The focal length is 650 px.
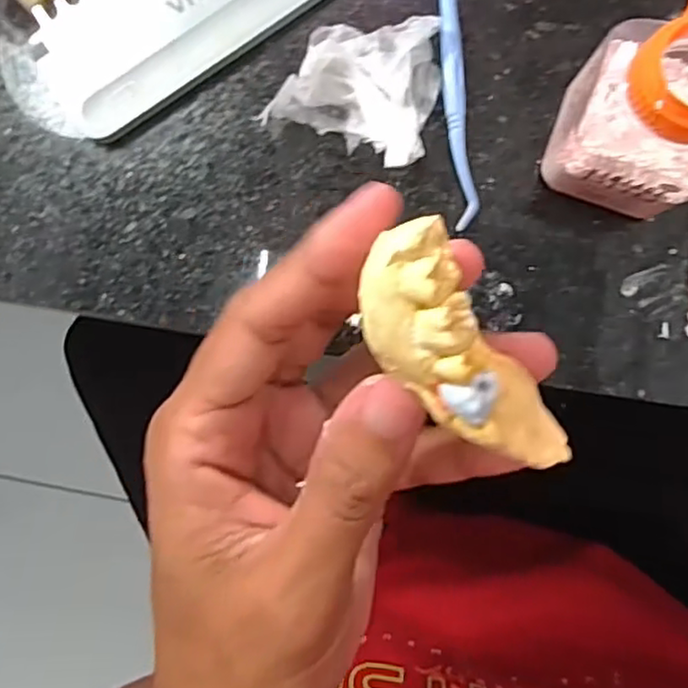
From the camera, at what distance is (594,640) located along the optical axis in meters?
0.37

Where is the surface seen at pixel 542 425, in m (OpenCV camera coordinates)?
(0.045, 0.017, 0.156)

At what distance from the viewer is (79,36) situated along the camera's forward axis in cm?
21.7

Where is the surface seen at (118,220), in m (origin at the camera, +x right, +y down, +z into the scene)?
(-0.079, -0.045, 0.221)

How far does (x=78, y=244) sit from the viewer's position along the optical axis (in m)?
0.22

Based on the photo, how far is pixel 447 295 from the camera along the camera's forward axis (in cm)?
13.2

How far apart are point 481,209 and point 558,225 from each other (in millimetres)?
26

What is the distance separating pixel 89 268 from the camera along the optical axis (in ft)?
0.73

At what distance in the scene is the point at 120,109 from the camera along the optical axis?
215mm

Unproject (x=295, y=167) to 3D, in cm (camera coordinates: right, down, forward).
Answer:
(-1.7, -6.3, 21.8)

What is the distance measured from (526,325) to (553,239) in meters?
0.03

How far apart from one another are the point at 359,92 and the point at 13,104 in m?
0.12

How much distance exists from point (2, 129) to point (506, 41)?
0.18 metres

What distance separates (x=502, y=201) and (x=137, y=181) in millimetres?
126

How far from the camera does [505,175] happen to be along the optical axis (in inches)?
8.44

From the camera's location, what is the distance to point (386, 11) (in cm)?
21.4

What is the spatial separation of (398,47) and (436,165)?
0.04 metres

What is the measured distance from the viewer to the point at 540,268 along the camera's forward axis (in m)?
0.21
